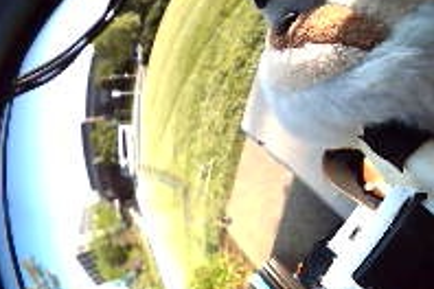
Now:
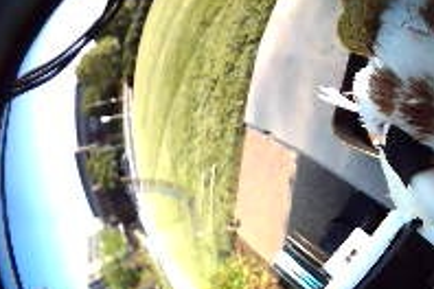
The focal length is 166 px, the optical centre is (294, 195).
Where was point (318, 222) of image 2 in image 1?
[306, 233]
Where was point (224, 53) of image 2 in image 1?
[237, 47]
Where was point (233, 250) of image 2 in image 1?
[221, 246]
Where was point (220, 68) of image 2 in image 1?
[231, 62]
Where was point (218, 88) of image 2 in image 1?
[226, 82]
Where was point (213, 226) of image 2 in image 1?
[205, 219]
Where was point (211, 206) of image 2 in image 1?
[205, 199]
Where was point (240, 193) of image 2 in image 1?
[234, 192]
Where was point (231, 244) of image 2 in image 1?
[220, 239]
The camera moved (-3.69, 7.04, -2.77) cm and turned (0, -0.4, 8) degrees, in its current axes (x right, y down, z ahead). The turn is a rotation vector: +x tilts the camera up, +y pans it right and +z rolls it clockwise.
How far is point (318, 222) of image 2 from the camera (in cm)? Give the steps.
In image 1: (306, 233)
Lens distortion: small
With the camera's turn undone = (306, 233) rotated by (0, 0.4, -8) degrees = (312, 231)
Disparity in y = 231 - 222 = 9 px, too small to triangulate
Estimated depth: about 126.6 cm
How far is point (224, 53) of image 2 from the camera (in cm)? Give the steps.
In image 1: (237, 47)
Lens distortion: too large to triangulate
Estimated depth: about 125.2 cm
